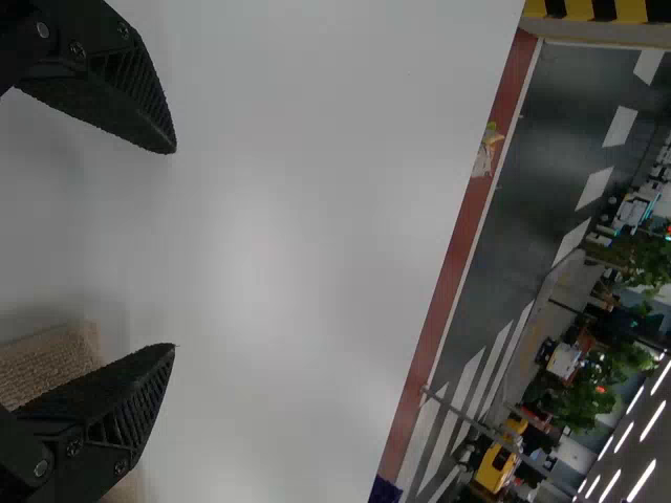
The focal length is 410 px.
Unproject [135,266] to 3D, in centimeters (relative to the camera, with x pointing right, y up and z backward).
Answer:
(-11.3, -1.1, -23.2)

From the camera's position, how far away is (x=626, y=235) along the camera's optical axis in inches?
316.24

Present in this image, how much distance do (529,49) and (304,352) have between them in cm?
279.5

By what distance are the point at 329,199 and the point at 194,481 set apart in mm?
270

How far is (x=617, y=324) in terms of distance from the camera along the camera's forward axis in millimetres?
6187

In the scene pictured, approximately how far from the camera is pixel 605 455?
393.59 inches

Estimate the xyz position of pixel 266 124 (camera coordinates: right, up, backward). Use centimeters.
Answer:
(-4.3, 7.8, -26.0)

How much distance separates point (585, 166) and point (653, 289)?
13.596 ft

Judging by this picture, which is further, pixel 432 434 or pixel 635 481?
pixel 635 481

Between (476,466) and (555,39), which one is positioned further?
(476,466)

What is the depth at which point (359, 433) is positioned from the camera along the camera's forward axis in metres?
0.595

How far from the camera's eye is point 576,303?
6.909 m

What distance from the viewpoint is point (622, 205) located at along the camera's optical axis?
7927mm

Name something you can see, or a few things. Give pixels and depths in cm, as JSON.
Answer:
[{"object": "towel", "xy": [42, 366], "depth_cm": 20.8}]

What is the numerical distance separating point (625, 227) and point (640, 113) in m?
2.331

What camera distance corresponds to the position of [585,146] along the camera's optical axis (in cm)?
476.4

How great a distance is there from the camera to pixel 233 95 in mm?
235
